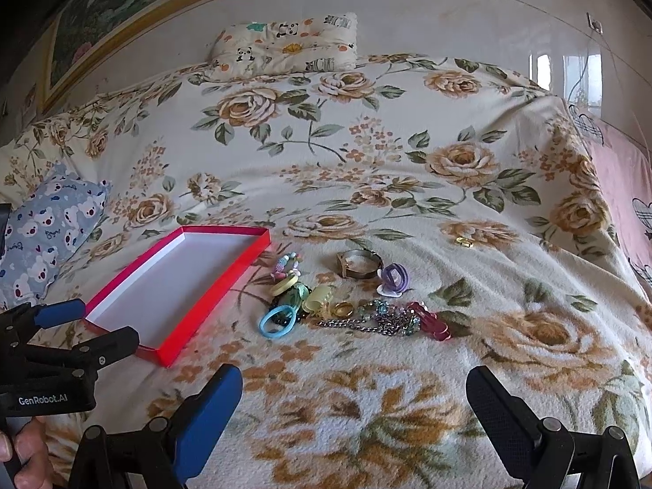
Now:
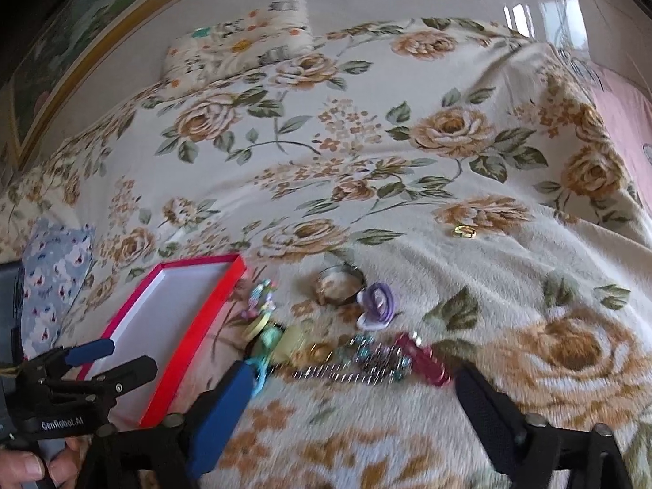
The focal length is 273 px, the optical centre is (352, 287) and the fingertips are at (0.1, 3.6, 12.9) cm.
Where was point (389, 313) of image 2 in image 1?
[403, 286]
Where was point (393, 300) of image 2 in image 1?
[407, 277]
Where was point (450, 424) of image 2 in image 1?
[451, 366]
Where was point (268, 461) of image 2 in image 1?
[296, 385]
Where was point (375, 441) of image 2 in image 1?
[392, 373]
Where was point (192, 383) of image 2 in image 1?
[216, 324]
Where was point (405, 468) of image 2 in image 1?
[418, 393]
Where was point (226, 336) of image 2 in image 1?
[251, 291]
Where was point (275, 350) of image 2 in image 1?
[306, 300]
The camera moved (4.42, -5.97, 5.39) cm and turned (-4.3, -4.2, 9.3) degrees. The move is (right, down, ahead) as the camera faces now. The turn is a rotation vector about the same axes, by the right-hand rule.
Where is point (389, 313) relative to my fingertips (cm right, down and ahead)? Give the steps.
Match in image 1: (403, 286)
Lens distortion: small
Without the rotation = (403, 286) rotated by (4.3, 4.2, -9.3) degrees = (422, 255)
Shift in y = 255 − 313 = -58 px
Pixels from centre = 255 − 287 = -32 px
Depth = (focal length × move down − pixels from centre × move ahead) ÷ shift = (273 × (-5.97) − (-32) × 5.39) ÷ (-58) = (-1629.81 − (-172.48)) ÷ (-58) = -1457.33 ÷ (-58) = 25.1 cm
Right of the camera = (x − centre x) × depth ÷ focal length = (389 − 352) × 25.1 ÷ 273 = 3.4 cm
Down from the camera = (y − centre y) × depth ÷ focal length = (313 − 287) × 25.1 ÷ 273 = 2.4 cm
From the fingertips = (right, down, depth) − fingertips = (3.4, 2.4, 25.1) − (0.1, 3.6, 12.9) = (3.3, -1.2, 12.2) cm
Between the fingers? no
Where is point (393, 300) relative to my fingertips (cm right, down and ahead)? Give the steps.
Match in image 1: (407, 277)
Lens distortion: small
Without the rotation = (407, 277) rotated by (4.3, 4.2, -9.3) degrees = (424, 245)
Shift in y = 245 − 300 = -55 px
Pixels from centre = 245 − 287 = -42 px
Depth = (focal length × move down − pixels from centre × move ahead) ÷ shift = (273 × (-5.97) − (-42) × 5.39) ÷ (-55) = (-1629.81 − (-226.38)) ÷ (-55) = -1403.43 ÷ (-55) = 25.5 cm
Right of the camera = (x − centre x) × depth ÷ focal length = (393 − 352) × 25.5 ÷ 273 = 3.8 cm
Down from the camera = (y − centre y) × depth ÷ focal length = (300 − 287) × 25.5 ÷ 273 = 1.2 cm
From the fingertips = (right, down, depth) − fingertips = (3.8, 1.2, 25.5) − (0.1, 3.6, 12.9) = (3.7, -2.4, 12.6) cm
Between the fingers? no
